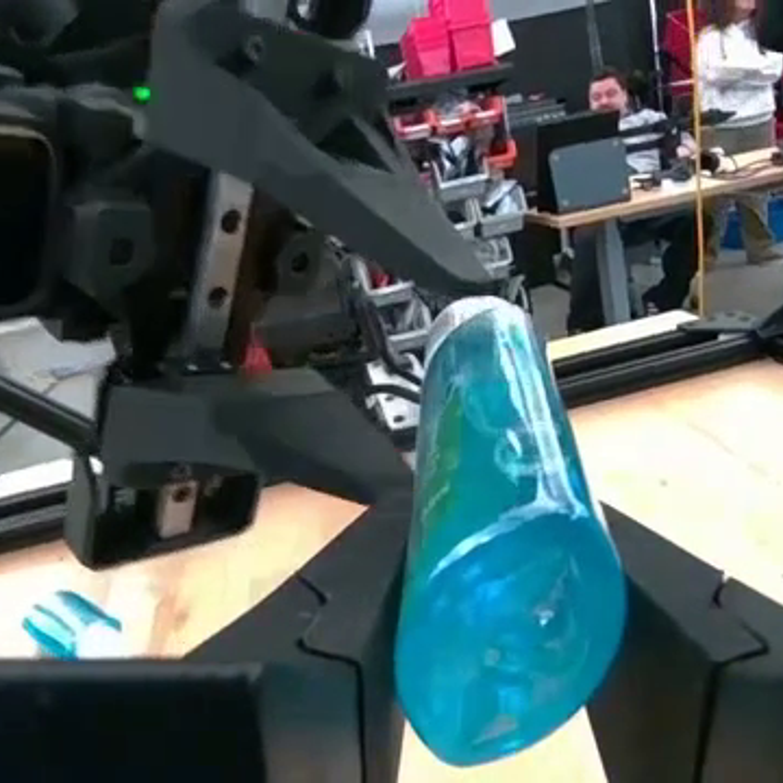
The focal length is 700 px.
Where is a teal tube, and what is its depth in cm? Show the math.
Location: (503, 523)
Opposite edges: (412, 524), (615, 546)
Span in the image = √((615 − 412)² + (546 − 524)²) = 204 px
Actual span ≈ 2.3 cm
Depth = focal length × actual span / span in the image = 700 × 2.3 / 204 = 7.9 cm
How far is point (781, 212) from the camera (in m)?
3.326
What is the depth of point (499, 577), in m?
0.072
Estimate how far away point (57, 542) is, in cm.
54.5
